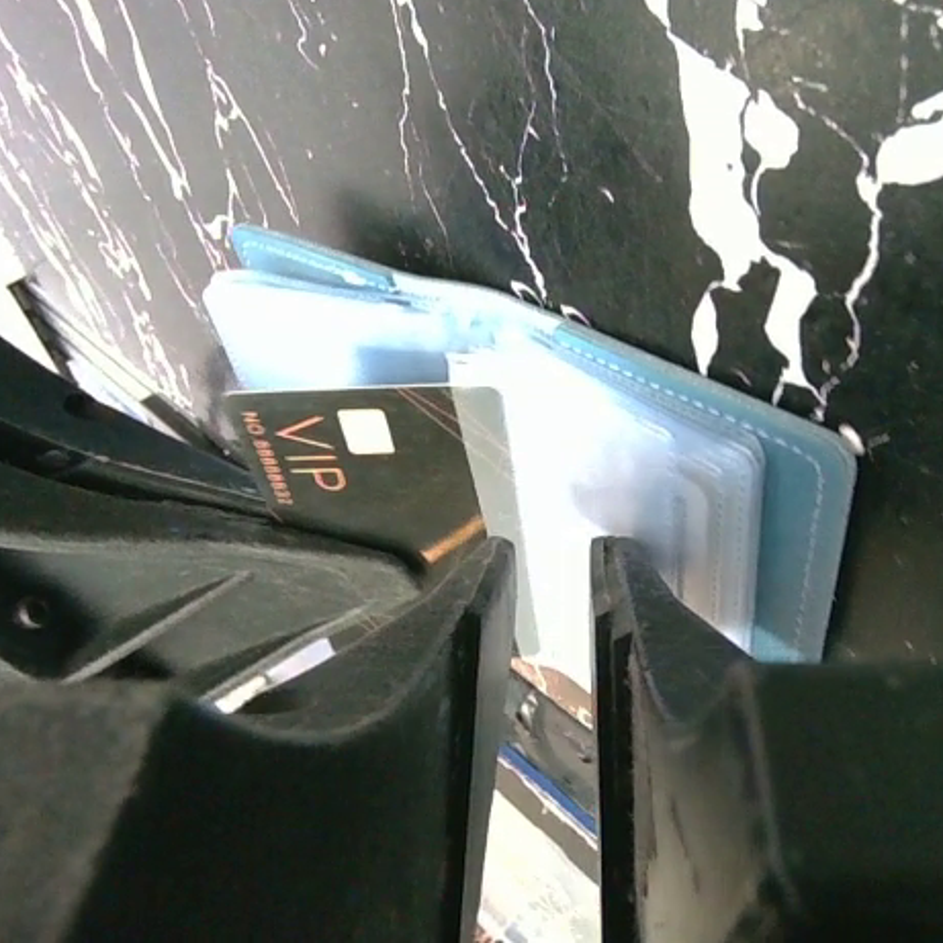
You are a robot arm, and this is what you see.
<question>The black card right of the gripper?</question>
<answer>nope</answer>
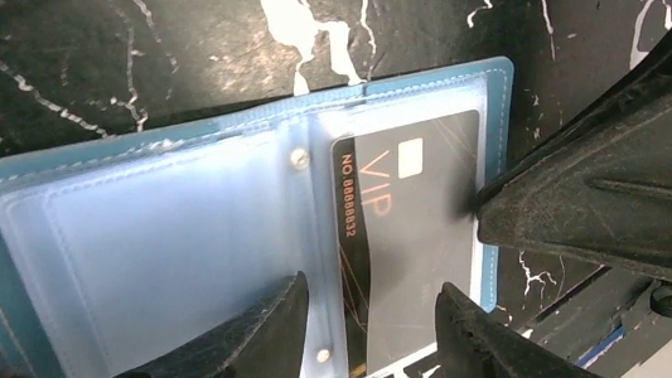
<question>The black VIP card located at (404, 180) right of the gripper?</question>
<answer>yep</answer>
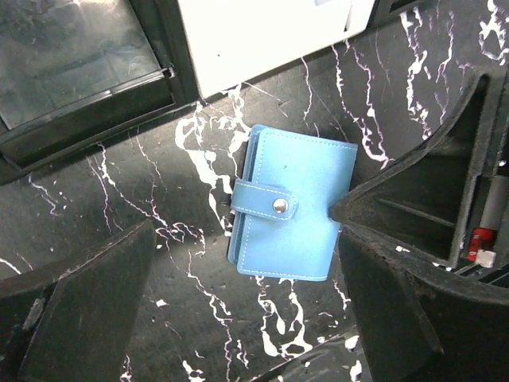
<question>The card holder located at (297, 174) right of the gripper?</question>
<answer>yep</answer>
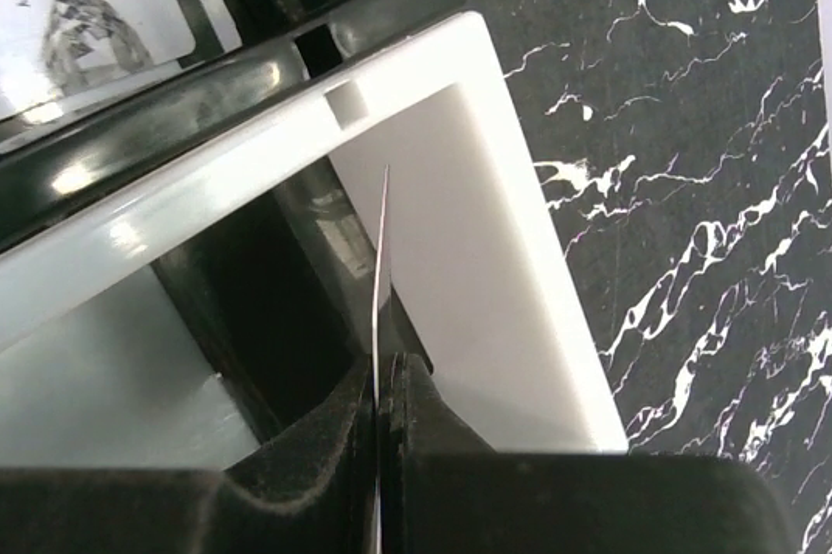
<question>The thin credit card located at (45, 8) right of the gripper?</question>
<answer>nope</answer>
